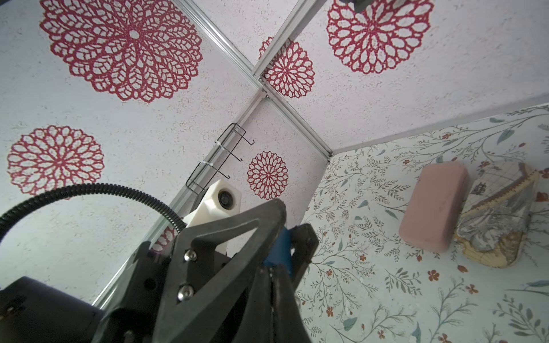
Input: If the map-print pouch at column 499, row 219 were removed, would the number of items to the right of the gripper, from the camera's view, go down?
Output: yes
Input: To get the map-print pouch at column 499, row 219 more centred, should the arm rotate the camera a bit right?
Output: yes
